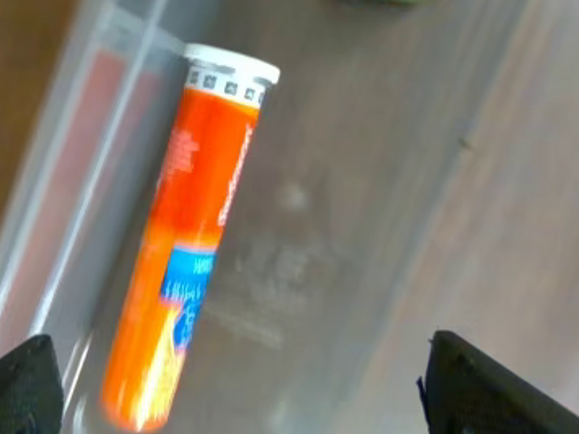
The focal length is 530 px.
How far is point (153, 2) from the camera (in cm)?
20.7
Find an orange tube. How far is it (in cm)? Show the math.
Location: (230, 77)
Edge pixels: (140, 431), (233, 54)
Size in pixels = √((233 - 140)² + (431 - 54)²) = 388 px
Actual size ≈ 14.2 cm
Depth = focal length × actual size / size in pixels = 530 × 14.2 / 388 = 19.4 cm
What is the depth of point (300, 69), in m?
0.208
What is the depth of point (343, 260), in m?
0.216
